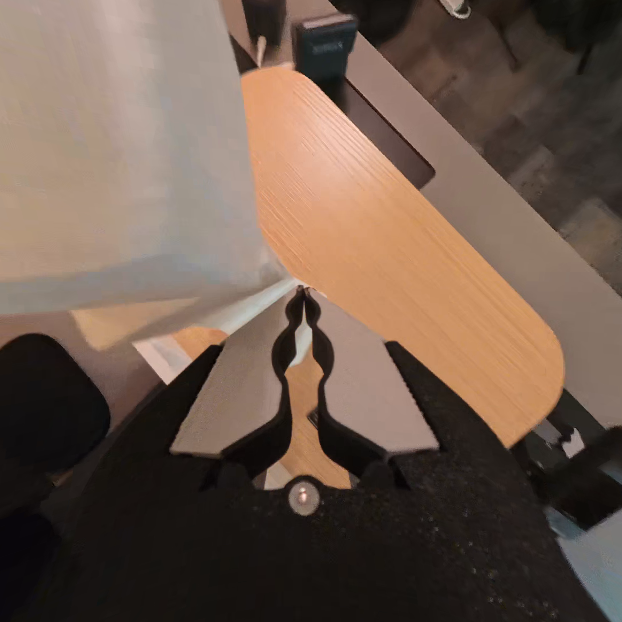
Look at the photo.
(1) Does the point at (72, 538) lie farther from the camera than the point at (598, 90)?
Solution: No.
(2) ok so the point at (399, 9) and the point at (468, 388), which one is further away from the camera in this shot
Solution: The point at (399, 9) is further away.
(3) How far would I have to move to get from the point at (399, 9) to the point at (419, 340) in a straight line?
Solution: They're about 1673 millimetres apart.
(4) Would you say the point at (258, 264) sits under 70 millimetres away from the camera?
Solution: No.
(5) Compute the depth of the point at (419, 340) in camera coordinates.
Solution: The point at (419, 340) sits about 210 millimetres away.
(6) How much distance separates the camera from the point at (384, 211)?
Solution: Maybe 215 millimetres.
